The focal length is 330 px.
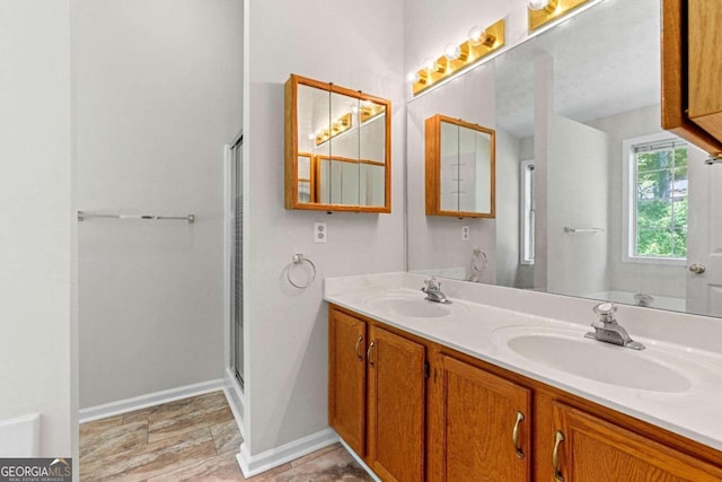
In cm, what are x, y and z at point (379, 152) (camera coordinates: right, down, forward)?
(11, -53, 201)

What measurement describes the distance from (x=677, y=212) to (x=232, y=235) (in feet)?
8.30

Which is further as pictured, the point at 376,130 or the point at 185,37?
the point at 185,37

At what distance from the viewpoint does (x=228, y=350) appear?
2611 millimetres

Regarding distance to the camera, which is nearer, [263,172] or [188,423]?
[263,172]

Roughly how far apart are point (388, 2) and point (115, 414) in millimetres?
3265

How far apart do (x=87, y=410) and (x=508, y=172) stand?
2.93 m

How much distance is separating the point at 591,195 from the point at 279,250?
1.44m

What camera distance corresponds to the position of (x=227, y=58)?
2660 millimetres

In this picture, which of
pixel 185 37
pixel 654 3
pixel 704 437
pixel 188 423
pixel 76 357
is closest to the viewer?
pixel 704 437

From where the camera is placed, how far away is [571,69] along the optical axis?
1.36m

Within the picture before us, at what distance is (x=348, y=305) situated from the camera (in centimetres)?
165

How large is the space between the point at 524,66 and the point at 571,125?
0.39 metres

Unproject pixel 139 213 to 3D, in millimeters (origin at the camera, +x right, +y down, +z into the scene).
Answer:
(-1550, -189, 2316)

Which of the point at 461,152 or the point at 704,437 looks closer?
the point at 704,437

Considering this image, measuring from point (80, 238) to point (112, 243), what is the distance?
17 cm

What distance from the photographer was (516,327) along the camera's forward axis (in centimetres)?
126

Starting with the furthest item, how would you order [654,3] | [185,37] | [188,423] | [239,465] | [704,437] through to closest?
1. [185,37]
2. [188,423]
3. [239,465]
4. [654,3]
5. [704,437]

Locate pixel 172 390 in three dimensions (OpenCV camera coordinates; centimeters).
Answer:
(-138, 109, 242)

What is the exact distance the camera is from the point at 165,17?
2.41 m

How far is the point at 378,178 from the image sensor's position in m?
2.00

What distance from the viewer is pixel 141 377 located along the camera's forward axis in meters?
2.33

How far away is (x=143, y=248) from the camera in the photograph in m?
2.35
